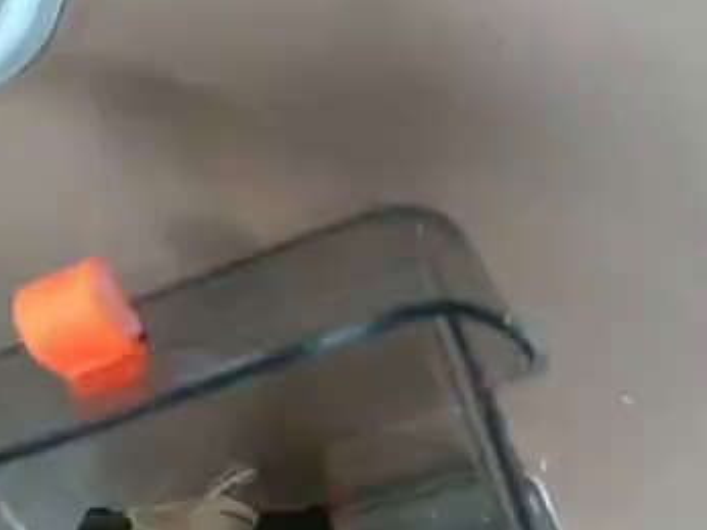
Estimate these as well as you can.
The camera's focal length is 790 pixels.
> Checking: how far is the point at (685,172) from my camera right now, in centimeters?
20 centimeters
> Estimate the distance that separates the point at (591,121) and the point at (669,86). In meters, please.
0.02 meters
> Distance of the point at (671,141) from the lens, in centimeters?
20 centimeters
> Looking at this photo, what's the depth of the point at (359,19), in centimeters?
18 centimeters
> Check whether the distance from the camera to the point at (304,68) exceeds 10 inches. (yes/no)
no
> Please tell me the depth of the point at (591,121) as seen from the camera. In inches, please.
8 inches
